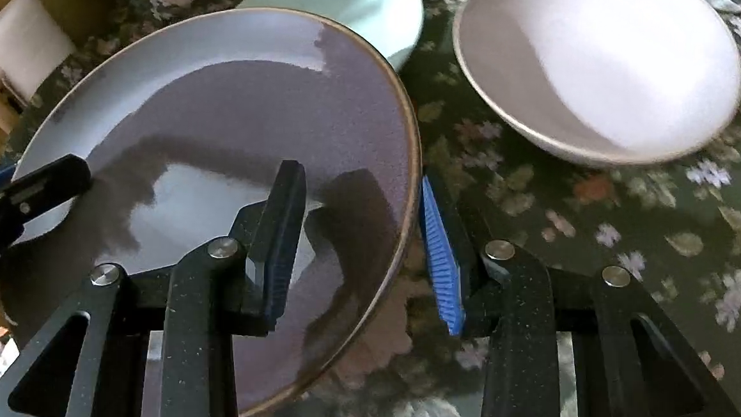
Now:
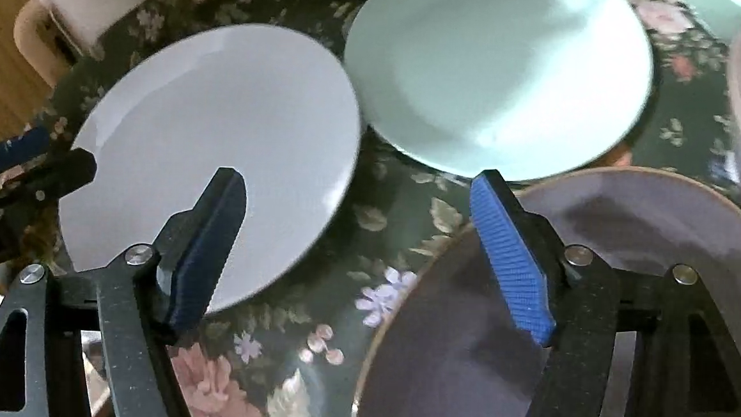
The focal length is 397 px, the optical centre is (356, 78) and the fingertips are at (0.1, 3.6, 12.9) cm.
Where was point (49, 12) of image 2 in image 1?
[0, 77]
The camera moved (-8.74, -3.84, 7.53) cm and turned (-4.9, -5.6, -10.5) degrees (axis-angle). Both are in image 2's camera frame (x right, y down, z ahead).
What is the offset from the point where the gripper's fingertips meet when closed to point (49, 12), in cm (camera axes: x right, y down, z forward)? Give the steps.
Same point in image 1: (0, 77)
Lens distortion: too large to triangulate
Estimated depth ~ 21.9 cm
Right of the camera ~ -22.1 cm
Down from the camera ~ -4.8 cm
From the fingertips = (right, down, depth) - fingertips = (-22.1, -4.8, 21.9) - (0.1, 3.6, 12.9) = (-22.2, -8.4, 9.0) cm
Would closing now pinch that exact spot? no
